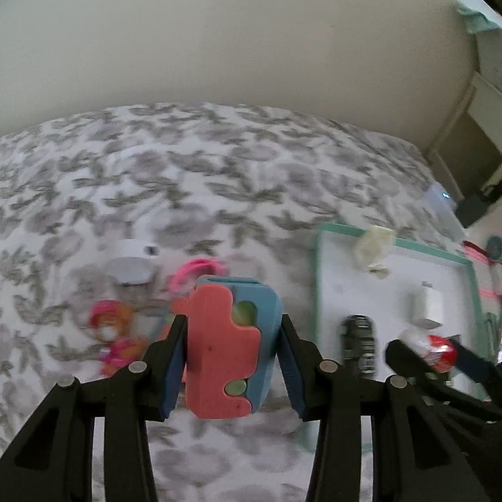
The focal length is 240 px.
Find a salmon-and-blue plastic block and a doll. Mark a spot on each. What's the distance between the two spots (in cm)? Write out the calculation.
Salmon-and-blue plastic block: at (226, 343), depth: about 9.6 cm
Doll: at (111, 327), depth: about 19.2 cm
Difference across the image: about 10.6 cm
Depth difference = 19.2 - 9.6 = 9.6 cm
Total distance = sqrt(difference across the image^2 + depth difference^2) = sqrt(10.6^2 + 9.6^2) = 14.3 cm
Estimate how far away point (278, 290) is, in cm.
24.7
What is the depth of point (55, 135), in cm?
36.9
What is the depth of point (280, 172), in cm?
31.6
